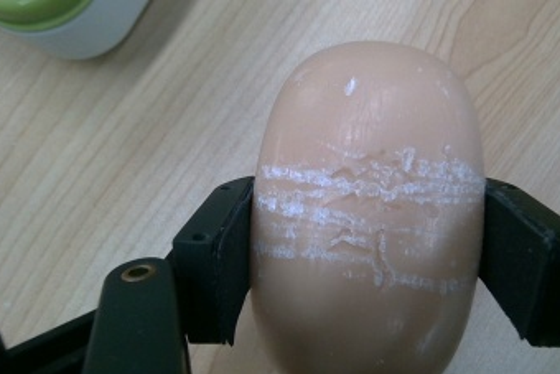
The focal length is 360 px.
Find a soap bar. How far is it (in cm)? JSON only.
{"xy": [368, 208], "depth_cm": 7.7}
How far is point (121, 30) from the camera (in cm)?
12.1
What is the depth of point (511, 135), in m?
0.130
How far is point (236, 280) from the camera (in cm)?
8.0
